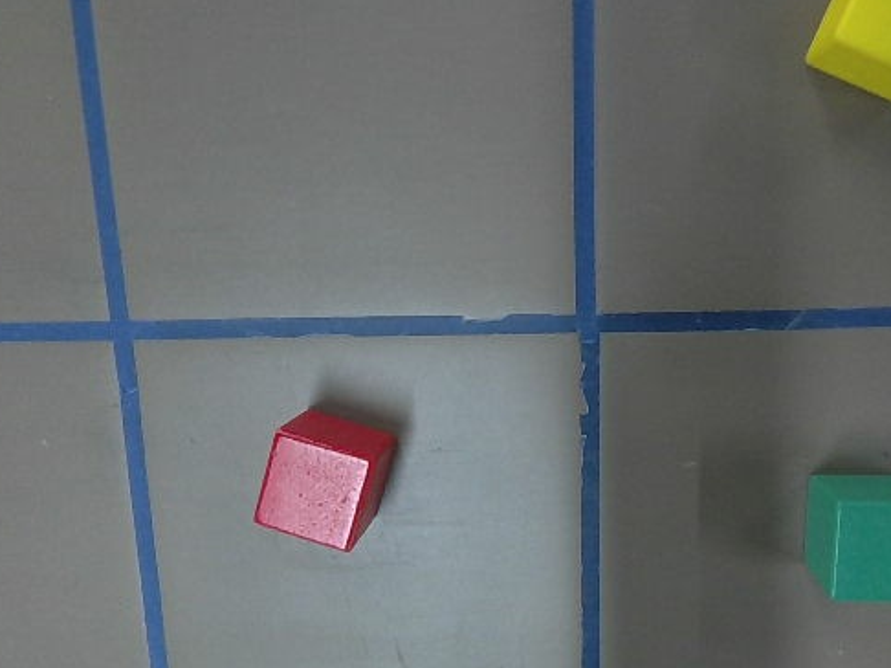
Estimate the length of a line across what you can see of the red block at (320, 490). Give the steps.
Physical size ≈ 6.4 cm
Edges: (305, 539), (342, 419)
Apparent size = √((342 − 305)² + (539 − 419)²) = 126 px
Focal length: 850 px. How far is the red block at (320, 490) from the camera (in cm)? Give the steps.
Depth = focal length × physical size / apparent size = 850 × 6.4 / 126 = 43.2 cm
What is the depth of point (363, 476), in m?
0.398
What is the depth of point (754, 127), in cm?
40.5
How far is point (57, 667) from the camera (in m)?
0.477
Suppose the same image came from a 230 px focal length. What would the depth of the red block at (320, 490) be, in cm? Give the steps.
Depth = focal length × physical size / apparent size = 230 × 6.4 / 126 = 11.7 cm
